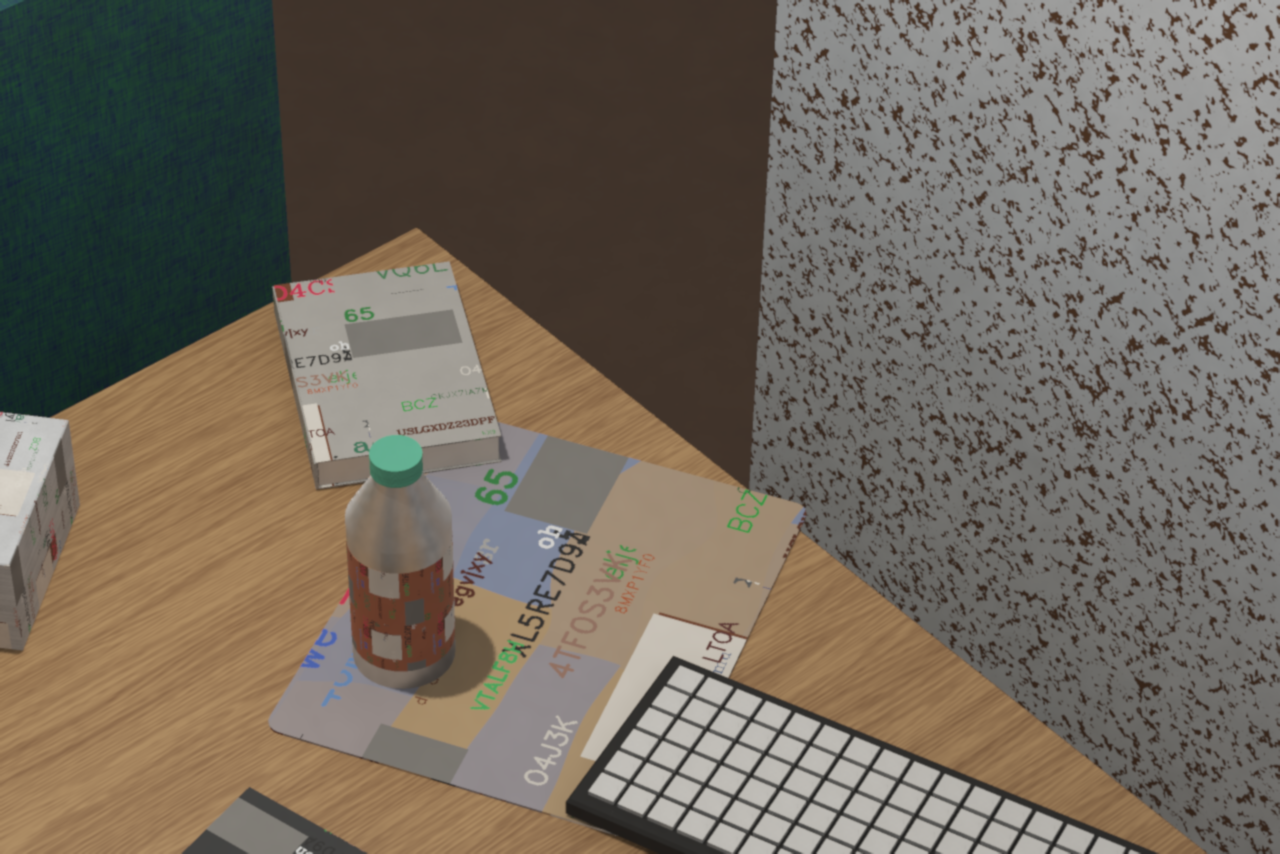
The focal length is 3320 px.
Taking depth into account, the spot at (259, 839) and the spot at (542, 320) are 5.0 feet apart.
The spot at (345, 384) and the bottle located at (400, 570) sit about 0.8 feet from each other.
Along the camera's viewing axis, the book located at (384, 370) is 7.0 feet out.
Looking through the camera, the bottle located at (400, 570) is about 6.2 feet away.
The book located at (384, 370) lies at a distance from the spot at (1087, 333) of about 1.7 feet.
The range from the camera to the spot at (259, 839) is 6.0 feet.
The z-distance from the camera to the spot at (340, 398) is 6.9 feet.
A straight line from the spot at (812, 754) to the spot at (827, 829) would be 0.2 feet long.
